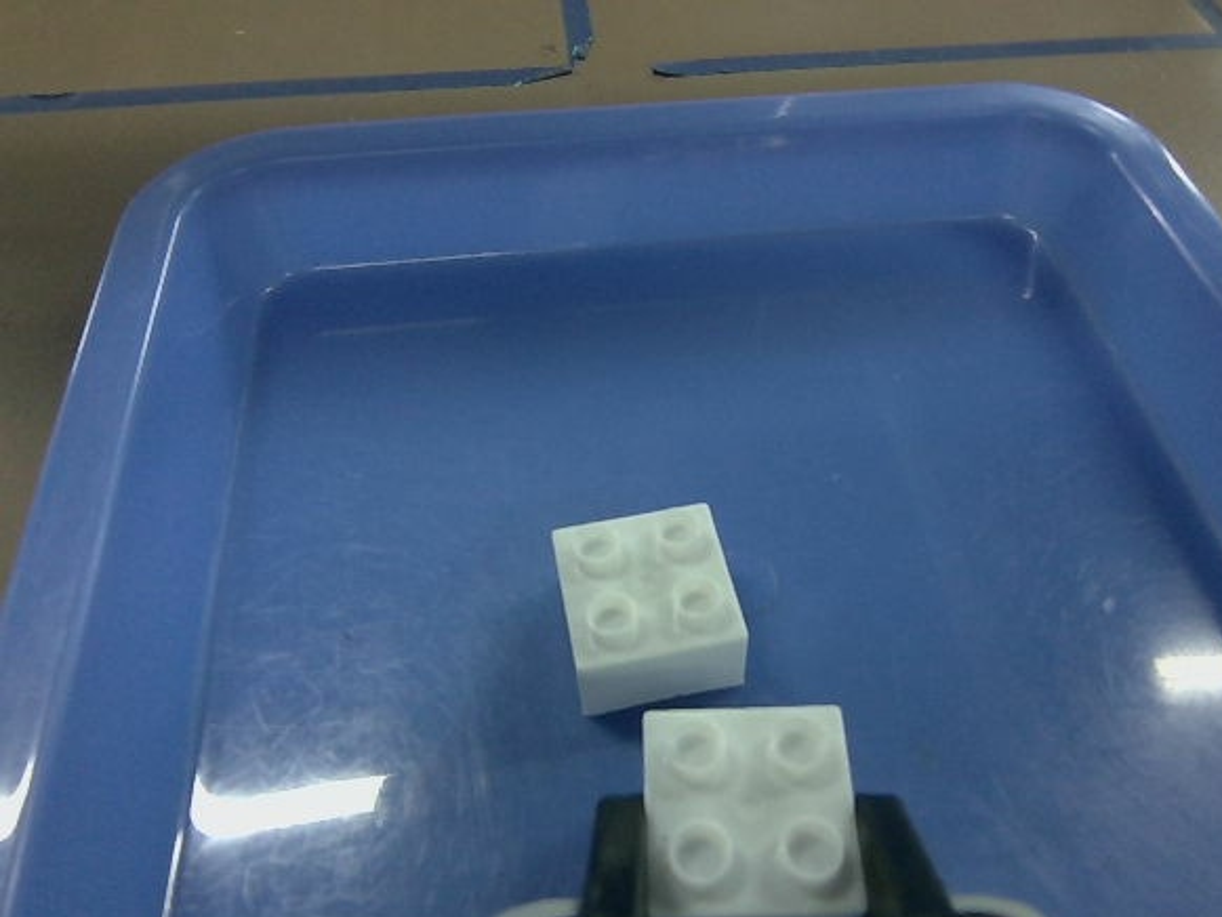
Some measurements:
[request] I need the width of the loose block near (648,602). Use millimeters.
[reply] 32
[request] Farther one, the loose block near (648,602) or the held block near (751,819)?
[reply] loose block
